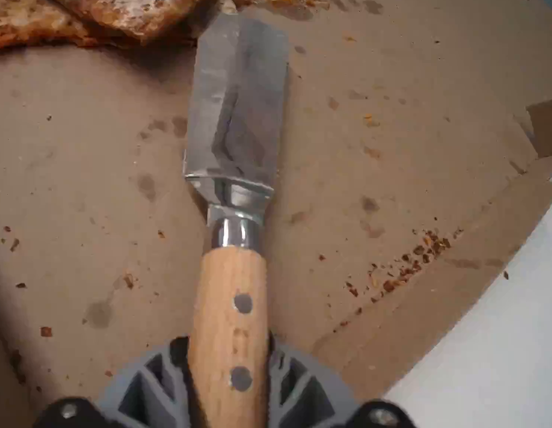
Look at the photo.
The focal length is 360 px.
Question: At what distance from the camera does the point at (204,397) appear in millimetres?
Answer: About 82 mm.

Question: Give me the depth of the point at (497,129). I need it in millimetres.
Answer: About 311 mm.

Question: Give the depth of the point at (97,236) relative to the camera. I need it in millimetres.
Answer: About 141 mm.

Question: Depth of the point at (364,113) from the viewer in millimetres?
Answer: About 249 mm.

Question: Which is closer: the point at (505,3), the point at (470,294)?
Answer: The point at (470,294).

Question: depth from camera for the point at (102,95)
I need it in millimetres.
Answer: About 179 mm.

